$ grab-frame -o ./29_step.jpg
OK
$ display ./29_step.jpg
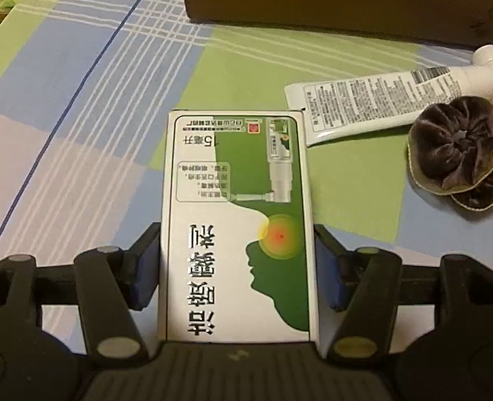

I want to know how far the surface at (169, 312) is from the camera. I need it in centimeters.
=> ~13.0 centimeters.
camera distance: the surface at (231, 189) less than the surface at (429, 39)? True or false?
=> True.
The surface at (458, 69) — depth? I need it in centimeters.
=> ~22.7 centimeters.
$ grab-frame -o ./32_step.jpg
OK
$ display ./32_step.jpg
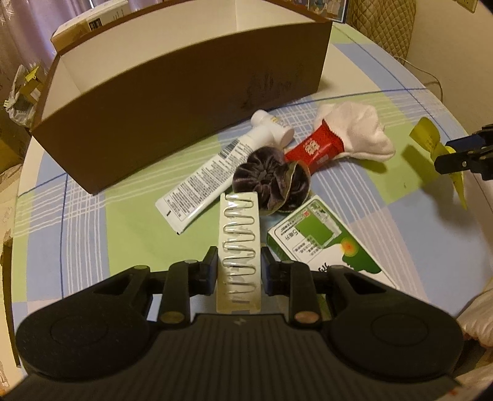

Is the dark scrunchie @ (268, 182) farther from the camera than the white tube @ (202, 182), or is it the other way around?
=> The white tube.
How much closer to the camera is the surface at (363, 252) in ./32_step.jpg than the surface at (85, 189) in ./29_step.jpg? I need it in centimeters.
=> 6.6 centimeters.
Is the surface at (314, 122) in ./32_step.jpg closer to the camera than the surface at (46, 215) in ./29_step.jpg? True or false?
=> False.
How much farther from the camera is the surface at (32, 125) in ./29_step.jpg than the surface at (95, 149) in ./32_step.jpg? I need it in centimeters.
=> 5.4 centimeters.
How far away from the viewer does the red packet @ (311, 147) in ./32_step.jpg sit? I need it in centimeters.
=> ~22.1 centimeters.
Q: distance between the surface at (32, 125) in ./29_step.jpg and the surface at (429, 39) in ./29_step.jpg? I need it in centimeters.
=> ~29.2 centimeters.
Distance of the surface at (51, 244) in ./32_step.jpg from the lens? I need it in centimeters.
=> ~20.8 centimeters.
